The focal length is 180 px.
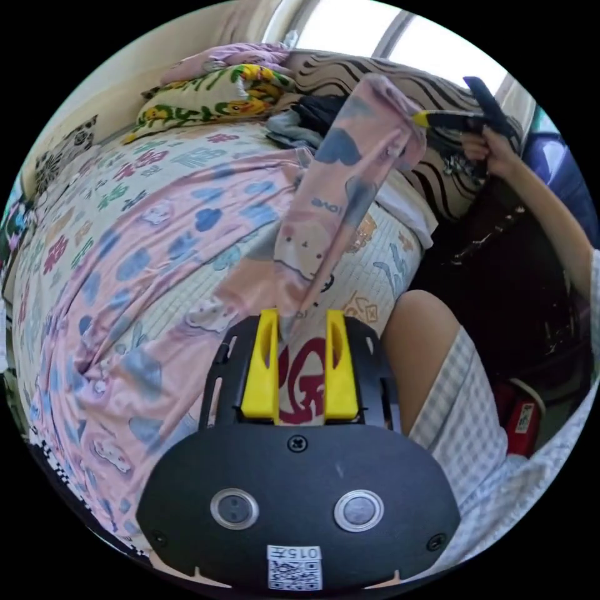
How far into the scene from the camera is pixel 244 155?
59.4cm

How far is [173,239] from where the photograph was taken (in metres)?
0.36

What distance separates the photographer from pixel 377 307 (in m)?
0.43

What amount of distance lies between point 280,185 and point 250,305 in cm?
45.1

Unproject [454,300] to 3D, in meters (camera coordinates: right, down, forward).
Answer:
(0.623, -0.022, 0.569)

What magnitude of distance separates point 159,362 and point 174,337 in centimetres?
5.9

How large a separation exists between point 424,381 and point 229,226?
2.016 feet

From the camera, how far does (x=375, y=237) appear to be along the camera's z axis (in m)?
0.51

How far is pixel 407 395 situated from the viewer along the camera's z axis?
1.109 feet

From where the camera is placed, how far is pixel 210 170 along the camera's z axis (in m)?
0.46

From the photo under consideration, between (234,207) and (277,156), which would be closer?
(234,207)

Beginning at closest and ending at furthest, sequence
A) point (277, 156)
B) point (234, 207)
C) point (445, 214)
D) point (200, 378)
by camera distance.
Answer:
point (200, 378), point (234, 207), point (277, 156), point (445, 214)

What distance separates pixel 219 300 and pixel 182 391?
19.2 cm

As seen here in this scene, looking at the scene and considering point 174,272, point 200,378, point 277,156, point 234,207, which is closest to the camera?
point 200,378

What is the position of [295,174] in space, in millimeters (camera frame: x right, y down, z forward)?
(-28, -461, 515)

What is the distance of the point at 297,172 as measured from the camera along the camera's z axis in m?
0.51

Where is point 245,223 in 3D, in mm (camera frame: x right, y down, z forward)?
(-159, -223, 429)

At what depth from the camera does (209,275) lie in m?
0.35

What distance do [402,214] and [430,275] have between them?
0.33 metres

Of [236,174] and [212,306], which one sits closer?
[212,306]

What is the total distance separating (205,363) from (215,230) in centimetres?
32.9

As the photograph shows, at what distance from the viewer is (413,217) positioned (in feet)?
2.04

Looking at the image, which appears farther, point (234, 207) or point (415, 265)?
point (415, 265)
